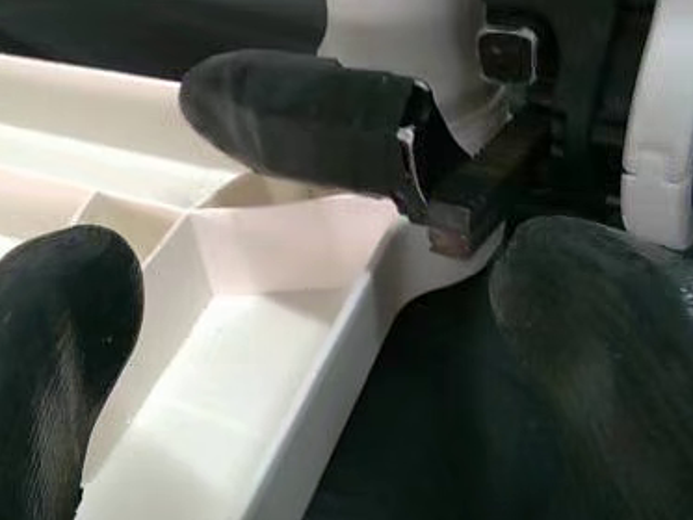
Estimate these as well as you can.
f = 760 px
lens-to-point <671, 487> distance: 0.071 meters.
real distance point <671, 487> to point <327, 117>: 0.091 meters.
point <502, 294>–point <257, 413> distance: 0.087 meters.
